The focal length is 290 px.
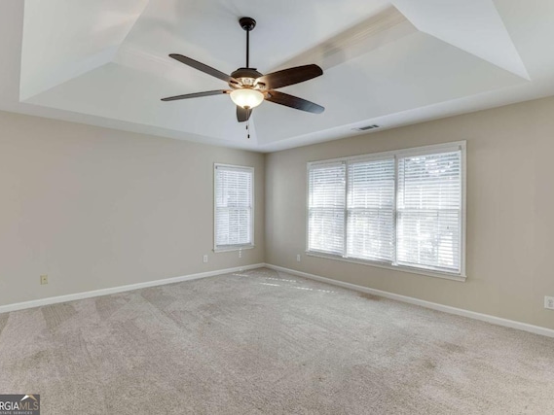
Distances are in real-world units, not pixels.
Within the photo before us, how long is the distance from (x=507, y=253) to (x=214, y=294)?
386 cm

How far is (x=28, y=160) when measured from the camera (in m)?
3.97

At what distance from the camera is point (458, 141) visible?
3.62 meters

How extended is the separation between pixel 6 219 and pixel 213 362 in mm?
3340

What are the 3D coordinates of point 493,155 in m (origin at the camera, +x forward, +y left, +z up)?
(3.36, -2.55, 0.62)

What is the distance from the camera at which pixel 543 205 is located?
9.89 ft

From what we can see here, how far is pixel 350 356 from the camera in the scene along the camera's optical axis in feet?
8.71

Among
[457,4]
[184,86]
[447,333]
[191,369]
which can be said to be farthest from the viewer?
[184,86]

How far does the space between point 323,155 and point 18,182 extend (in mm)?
4422

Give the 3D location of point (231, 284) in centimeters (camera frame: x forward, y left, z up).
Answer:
(506, 77, -131)

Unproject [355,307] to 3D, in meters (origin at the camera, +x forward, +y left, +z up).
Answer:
(3.91, -1.07, -1.35)

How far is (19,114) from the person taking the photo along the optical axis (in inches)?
154

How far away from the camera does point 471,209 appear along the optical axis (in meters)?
3.51

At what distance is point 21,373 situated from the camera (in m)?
2.42

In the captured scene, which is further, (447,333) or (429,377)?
(447,333)

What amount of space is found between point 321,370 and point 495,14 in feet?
9.68

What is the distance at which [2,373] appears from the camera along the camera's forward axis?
7.93 feet

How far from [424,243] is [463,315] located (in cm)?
98

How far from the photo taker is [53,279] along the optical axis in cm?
415

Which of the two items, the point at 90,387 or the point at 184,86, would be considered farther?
the point at 184,86

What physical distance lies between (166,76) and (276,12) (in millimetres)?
1789

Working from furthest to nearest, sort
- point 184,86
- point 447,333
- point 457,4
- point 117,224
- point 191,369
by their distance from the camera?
point 117,224, point 184,86, point 447,333, point 191,369, point 457,4
